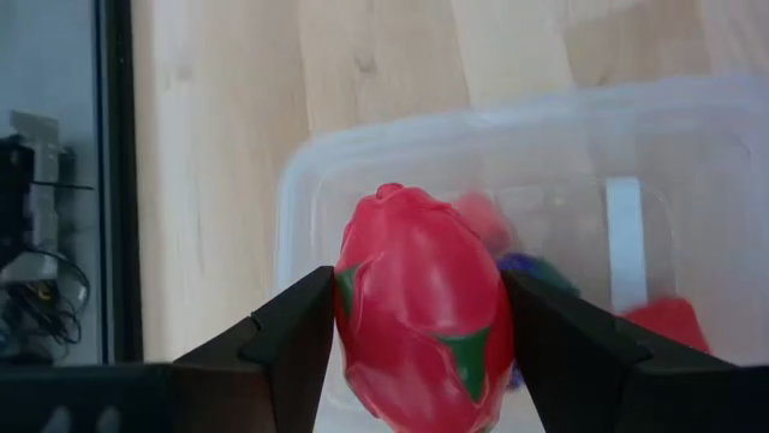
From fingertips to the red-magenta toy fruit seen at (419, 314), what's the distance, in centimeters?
The red-magenta toy fruit seen at (419, 314) is 2.6 centimeters away.
